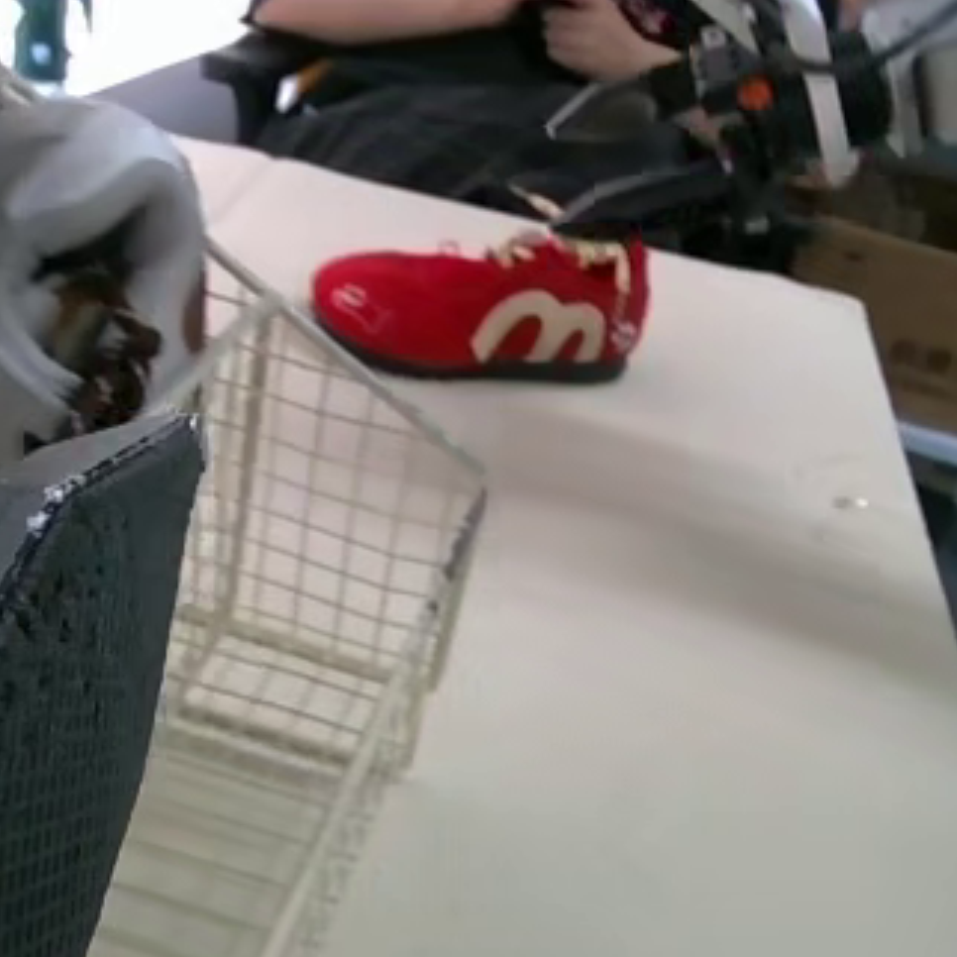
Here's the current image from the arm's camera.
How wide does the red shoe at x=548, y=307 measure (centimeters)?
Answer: about 5.6 centimeters
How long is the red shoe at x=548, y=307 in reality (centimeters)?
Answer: about 16.1 centimeters
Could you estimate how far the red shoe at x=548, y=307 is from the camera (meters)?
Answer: about 0.556 meters
